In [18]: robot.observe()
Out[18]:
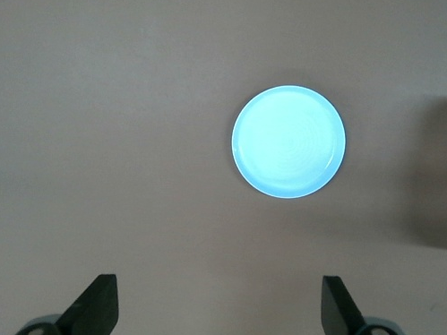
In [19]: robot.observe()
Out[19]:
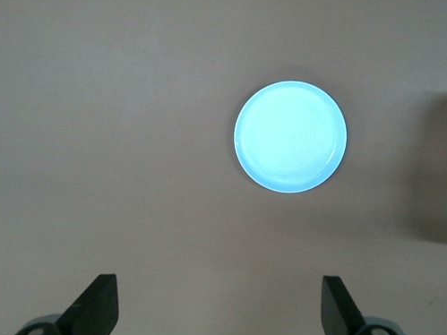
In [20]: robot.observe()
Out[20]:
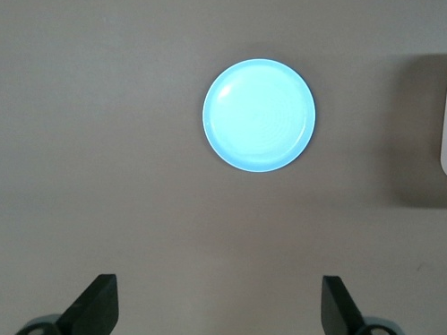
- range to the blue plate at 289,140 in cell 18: 57.8 cm.
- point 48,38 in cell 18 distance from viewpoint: 60.2 cm.
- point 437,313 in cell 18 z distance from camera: 60.0 cm.
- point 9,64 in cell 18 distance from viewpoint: 61.6 cm.
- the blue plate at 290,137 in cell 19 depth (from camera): 58.3 cm.
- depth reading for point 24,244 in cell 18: 66.1 cm.
